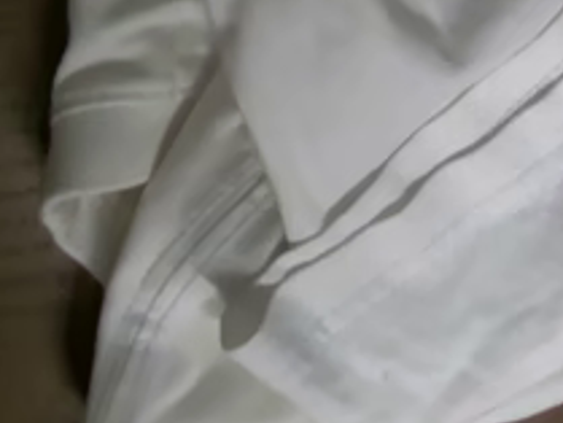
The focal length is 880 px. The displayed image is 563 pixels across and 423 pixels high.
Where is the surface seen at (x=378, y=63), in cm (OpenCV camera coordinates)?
(1.9, -2.9, 16.9)

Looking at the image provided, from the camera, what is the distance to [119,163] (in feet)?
0.630

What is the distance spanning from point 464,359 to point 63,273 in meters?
0.097

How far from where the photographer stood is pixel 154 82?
0.187m

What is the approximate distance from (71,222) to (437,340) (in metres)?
0.084

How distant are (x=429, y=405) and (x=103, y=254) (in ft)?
0.265

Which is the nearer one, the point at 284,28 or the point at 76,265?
the point at 284,28

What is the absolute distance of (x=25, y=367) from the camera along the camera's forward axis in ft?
0.744

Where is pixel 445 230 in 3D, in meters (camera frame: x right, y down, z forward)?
(0.034, 0.004, 0.180)

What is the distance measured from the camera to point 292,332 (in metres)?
0.182

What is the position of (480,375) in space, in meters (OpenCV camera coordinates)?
(0.046, 0.038, 0.197)

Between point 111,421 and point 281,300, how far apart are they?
57mm

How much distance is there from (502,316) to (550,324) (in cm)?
1.3

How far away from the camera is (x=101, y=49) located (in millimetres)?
184

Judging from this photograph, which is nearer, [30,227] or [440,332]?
[440,332]

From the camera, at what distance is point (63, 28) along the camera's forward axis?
195mm

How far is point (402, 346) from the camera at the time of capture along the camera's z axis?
7.44 inches

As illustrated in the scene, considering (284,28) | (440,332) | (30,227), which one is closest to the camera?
(284,28)

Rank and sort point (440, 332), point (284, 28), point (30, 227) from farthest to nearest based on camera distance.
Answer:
point (30, 227), point (440, 332), point (284, 28)

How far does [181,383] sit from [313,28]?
0.286 ft

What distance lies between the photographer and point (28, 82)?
0.198m

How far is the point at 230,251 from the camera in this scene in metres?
0.189

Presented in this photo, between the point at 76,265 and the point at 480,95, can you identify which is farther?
the point at 76,265
